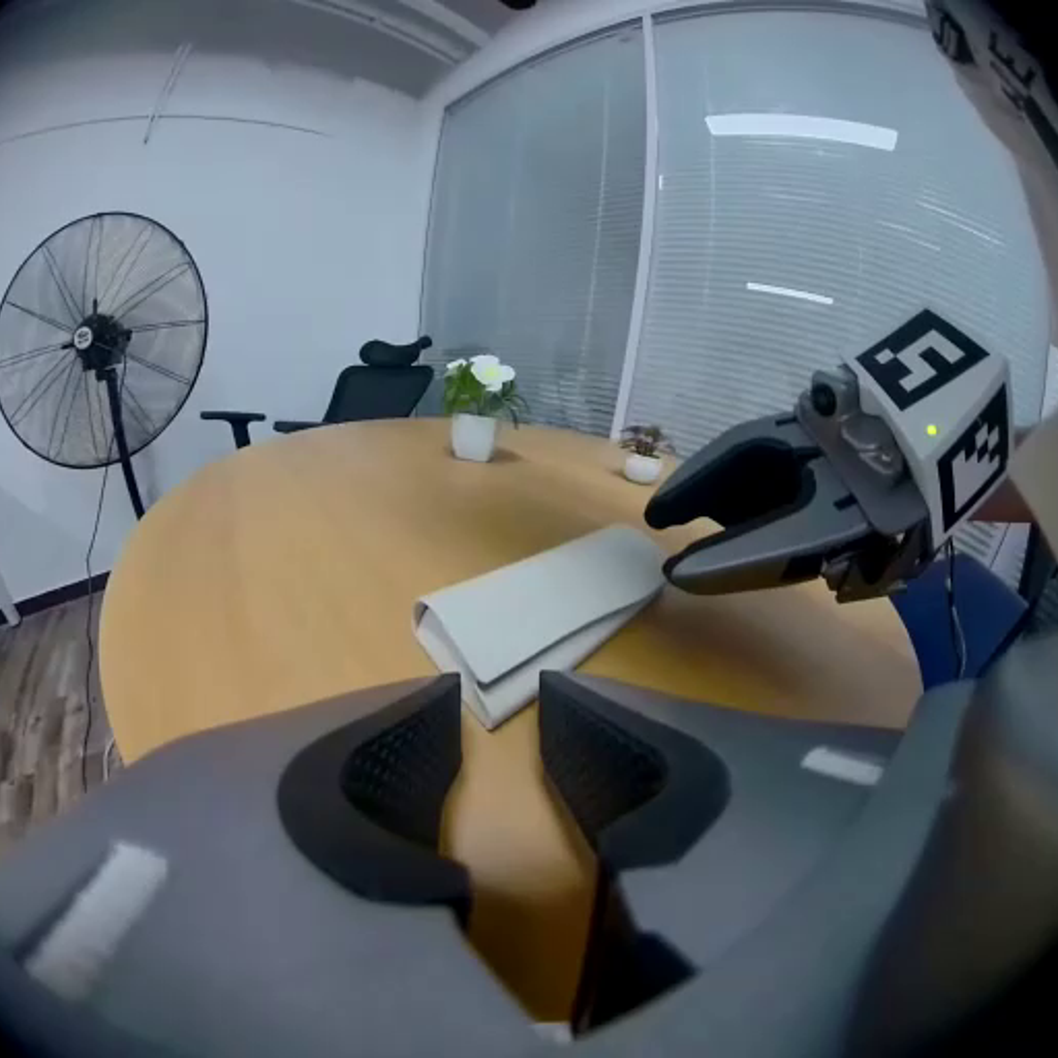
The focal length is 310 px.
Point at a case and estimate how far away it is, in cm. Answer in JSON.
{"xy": [540, 620], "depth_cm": 13.5}
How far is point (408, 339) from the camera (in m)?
1.468
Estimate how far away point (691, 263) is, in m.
0.604
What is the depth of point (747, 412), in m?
0.638
